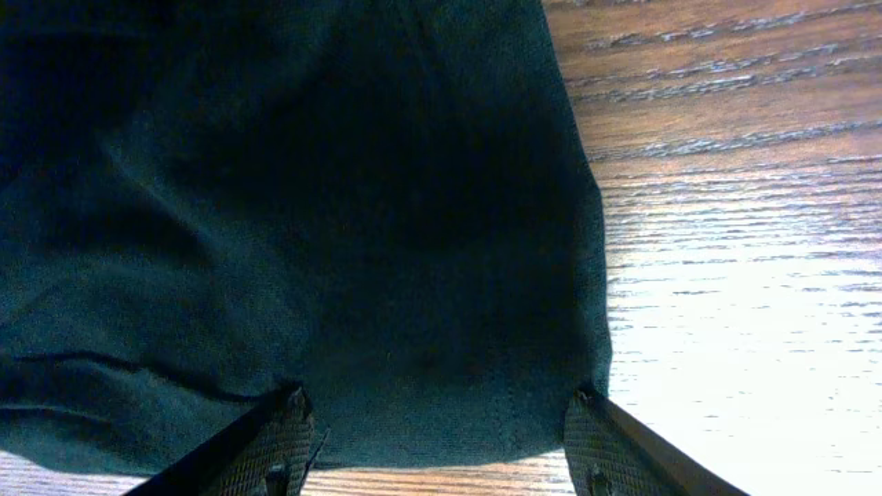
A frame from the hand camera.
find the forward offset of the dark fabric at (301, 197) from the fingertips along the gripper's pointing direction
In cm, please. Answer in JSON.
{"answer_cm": 1.5}
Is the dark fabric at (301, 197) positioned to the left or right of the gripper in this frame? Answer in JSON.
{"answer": "left"}
